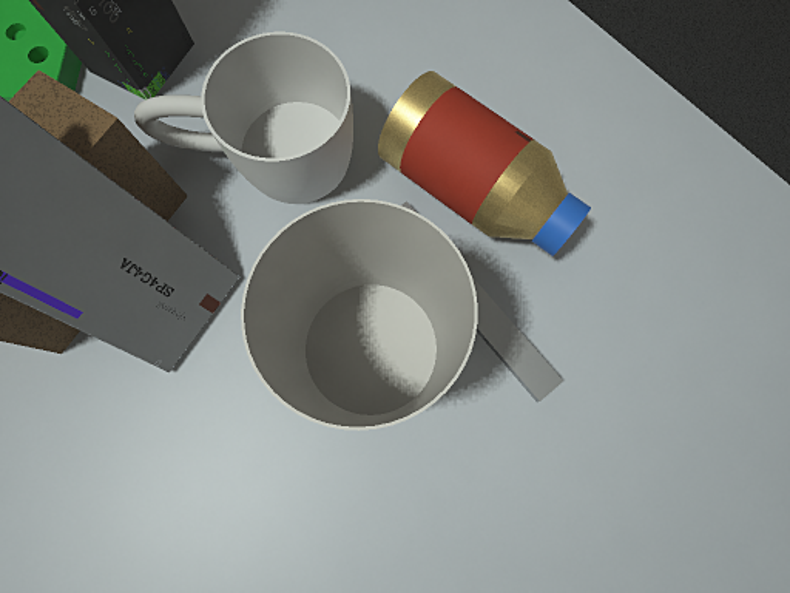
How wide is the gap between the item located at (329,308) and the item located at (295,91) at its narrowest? 4.7 centimetres
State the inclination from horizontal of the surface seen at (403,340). 0 degrees
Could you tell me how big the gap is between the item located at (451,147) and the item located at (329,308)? 4.4 centimetres
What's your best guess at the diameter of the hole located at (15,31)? 1.2 centimetres
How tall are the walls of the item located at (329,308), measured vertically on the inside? 9.2 centimetres
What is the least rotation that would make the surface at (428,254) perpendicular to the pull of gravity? 88 degrees
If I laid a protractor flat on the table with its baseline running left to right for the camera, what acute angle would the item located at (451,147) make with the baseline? 39 degrees
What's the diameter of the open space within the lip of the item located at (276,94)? 6.7 centimetres
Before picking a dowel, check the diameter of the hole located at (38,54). 1.2 centimetres
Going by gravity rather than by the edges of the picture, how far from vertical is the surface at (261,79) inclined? 4 degrees
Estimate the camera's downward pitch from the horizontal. 76 degrees
